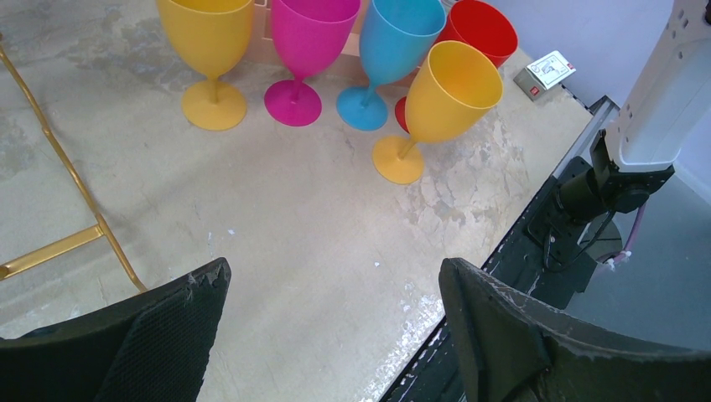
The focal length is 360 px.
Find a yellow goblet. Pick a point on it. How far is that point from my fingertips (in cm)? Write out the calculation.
Where the fingertips would meet: pixel (341, 265), depth ~ 14.8 cm
Yellow goblet: pixel (445, 113), depth ~ 34.2 cm
Ahead = object depth - fingertip depth = 34.2 - 14.8 = 19.4 cm
Right of the fingertips ~ 8.8 cm
Down from the fingertips ~ -11.2 cm
Straight-line distance = sqrt(ahead**2 + right**2 + down**2) = sqrt(19.4**2 + 8.8**2 + (-11.2)**2) = 24.1 cm
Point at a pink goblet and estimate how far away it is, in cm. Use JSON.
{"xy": [312, 23], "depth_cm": 31.5}
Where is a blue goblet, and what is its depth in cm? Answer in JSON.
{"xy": [398, 42], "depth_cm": 35.3}
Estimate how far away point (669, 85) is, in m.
0.318
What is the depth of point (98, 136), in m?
0.383
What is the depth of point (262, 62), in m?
0.487
